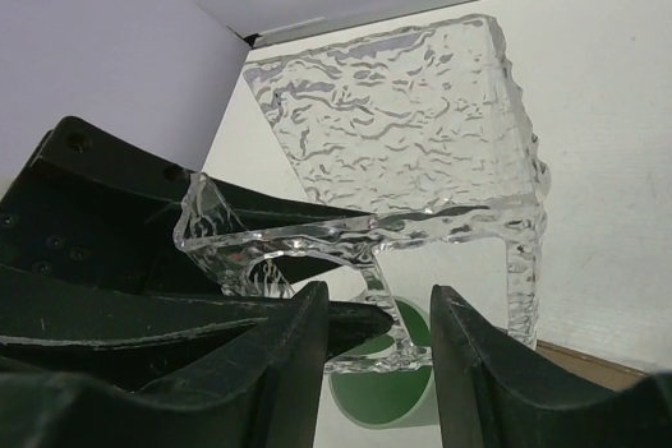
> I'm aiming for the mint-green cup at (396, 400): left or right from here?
Right.
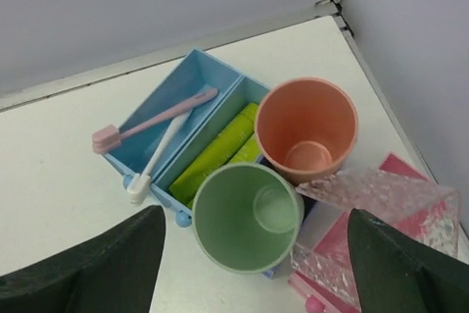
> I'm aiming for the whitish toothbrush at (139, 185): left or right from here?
Left.
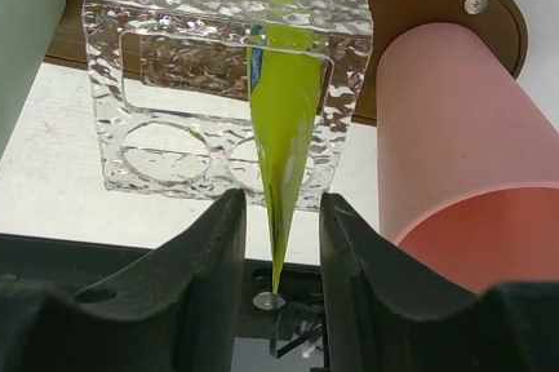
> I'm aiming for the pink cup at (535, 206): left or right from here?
Right.
